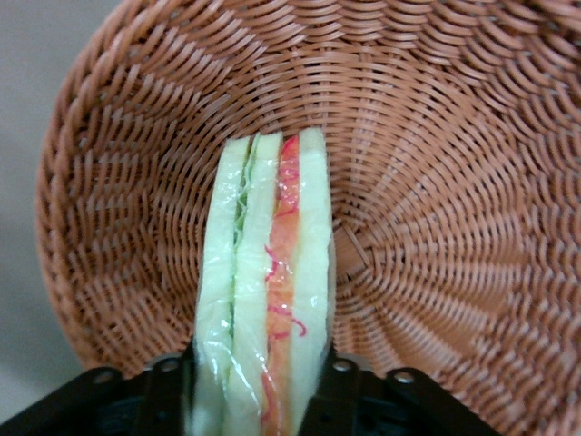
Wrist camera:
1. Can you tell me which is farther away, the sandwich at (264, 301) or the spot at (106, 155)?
the spot at (106, 155)
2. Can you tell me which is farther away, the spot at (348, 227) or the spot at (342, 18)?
the spot at (348, 227)
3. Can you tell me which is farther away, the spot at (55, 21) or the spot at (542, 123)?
the spot at (55, 21)
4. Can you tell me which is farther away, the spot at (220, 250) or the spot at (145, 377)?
the spot at (220, 250)
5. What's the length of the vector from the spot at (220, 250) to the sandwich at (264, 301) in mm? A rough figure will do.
approx. 27 mm
